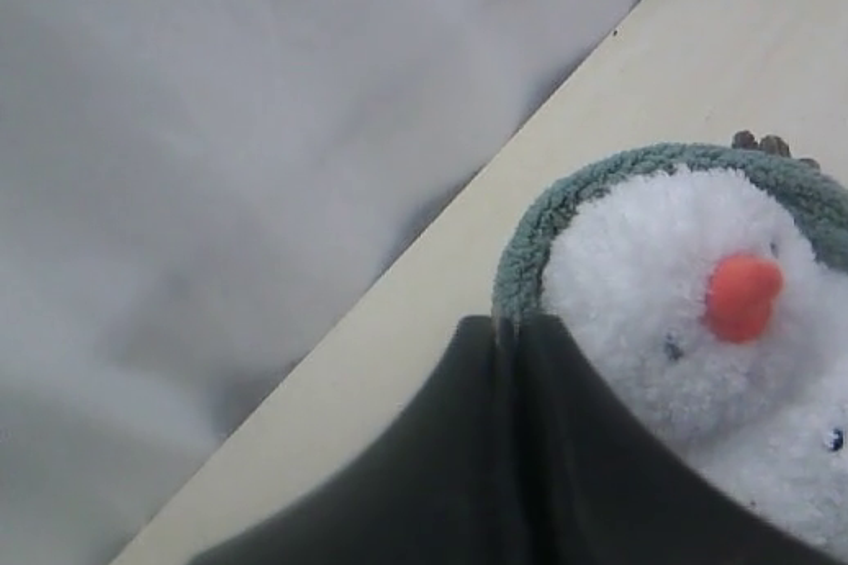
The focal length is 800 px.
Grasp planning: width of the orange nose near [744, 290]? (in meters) The orange nose near [744, 290] is roughly 0.022 m across.
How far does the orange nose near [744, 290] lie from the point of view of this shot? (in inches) In camera coordinates, the orange nose near [744, 290] has a depth of 10.4 in.
